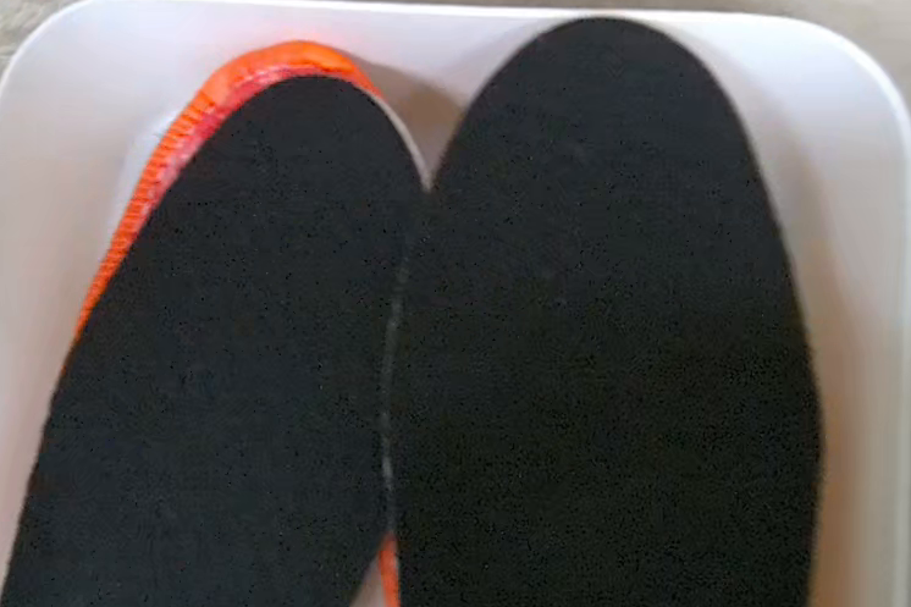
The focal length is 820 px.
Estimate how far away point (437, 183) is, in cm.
16.3
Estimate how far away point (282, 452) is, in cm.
16.4
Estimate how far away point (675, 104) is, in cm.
16.0
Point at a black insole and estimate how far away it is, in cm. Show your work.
Location: (601, 390)
Opposite edges: (397, 524), (811, 539)
Span in the image = sqrt((811 - 397)^2 + (539 - 524)^2) = 414 px
Physical span: about 7.4 cm
Distance from the camera = focal length * physical span / span in the image = 820 * 7.4 / 414 = 14.7 cm
